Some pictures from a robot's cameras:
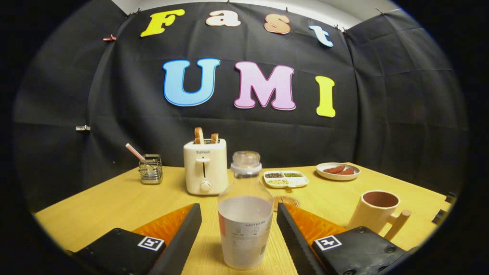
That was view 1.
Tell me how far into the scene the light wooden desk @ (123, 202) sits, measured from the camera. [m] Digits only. 0.317
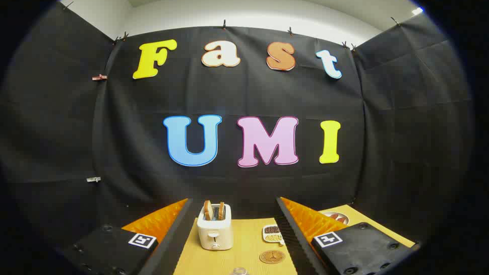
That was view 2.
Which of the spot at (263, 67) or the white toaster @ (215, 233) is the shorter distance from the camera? white toaster @ (215, 233)
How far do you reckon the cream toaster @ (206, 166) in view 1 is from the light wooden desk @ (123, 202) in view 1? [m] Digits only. 0.290
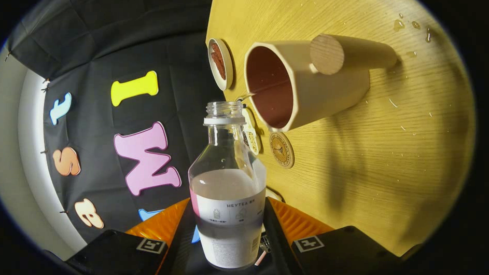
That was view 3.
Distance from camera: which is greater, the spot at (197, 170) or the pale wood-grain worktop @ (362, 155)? pale wood-grain worktop @ (362, 155)
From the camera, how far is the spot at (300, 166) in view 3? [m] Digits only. 0.291
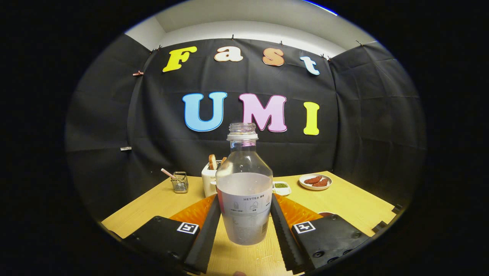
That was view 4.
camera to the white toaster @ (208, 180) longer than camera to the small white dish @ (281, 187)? no
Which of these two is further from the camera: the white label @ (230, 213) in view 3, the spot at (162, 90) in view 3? spot at (162, 90) in view 3
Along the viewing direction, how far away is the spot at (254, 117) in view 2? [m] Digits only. 0.867
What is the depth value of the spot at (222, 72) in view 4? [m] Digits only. 0.762
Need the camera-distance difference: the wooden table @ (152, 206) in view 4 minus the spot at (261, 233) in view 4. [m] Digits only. 0.240
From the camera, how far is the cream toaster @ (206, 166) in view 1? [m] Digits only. 0.416
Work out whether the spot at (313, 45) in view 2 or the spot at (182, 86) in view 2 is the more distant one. spot at (313, 45) in view 2
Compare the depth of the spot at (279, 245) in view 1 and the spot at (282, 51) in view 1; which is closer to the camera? spot at (279, 245) in view 1
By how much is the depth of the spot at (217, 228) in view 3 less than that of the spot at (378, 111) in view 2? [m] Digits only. 0.804
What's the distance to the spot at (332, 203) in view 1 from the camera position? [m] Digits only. 0.354
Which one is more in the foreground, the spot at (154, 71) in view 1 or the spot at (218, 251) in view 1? spot at (218, 251) in view 1
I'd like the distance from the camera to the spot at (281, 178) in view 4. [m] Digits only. 0.733
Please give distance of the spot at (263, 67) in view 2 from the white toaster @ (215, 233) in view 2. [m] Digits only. 0.984
